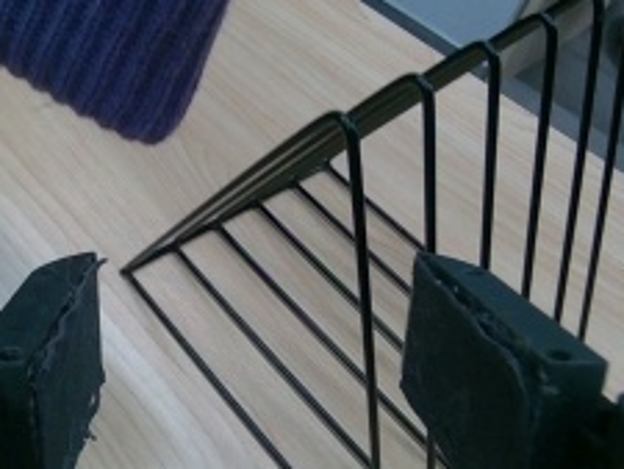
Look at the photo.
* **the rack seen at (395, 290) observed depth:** 35.4 cm
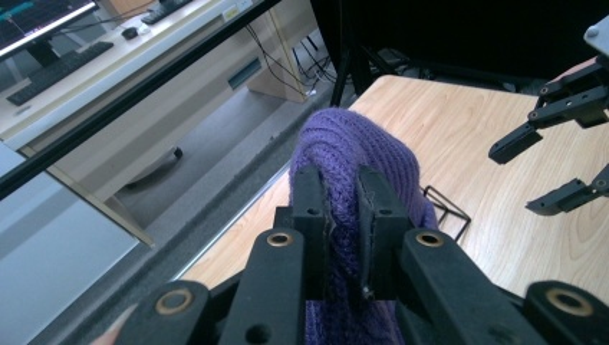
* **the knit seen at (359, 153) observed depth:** 11.6 cm
